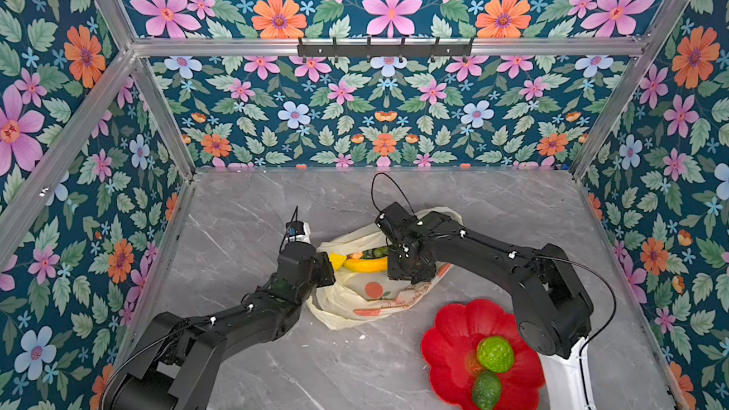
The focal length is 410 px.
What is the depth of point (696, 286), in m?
0.85
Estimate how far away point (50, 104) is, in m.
0.74
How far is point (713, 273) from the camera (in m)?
0.81
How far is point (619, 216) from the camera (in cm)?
108.8
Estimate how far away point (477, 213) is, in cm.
112.9
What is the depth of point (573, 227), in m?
1.10
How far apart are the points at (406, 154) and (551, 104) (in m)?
0.41
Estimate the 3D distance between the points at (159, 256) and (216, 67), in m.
0.52
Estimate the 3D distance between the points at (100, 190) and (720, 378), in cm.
131.3
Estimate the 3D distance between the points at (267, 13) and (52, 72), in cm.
43.0
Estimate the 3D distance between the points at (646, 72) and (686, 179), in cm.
28.8
